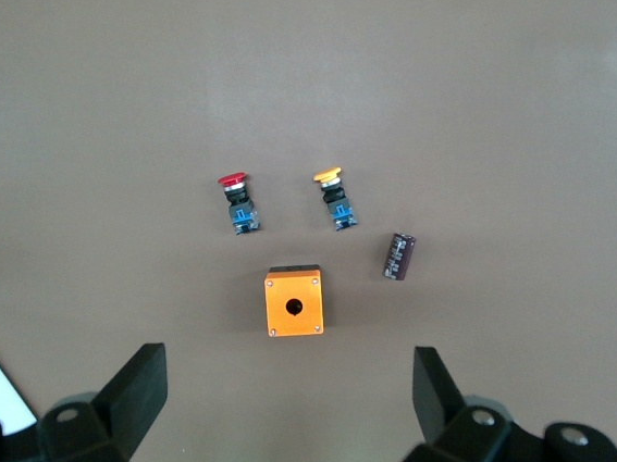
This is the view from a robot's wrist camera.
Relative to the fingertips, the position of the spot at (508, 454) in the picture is lower.
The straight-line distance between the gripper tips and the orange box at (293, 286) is 0.38 m.
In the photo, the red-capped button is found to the left of the gripper.
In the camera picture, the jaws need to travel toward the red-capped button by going up.
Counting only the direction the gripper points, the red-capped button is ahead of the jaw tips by 0.40 m.
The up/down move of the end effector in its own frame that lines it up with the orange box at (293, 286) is 0.09 m down.
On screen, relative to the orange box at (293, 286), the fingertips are lower.
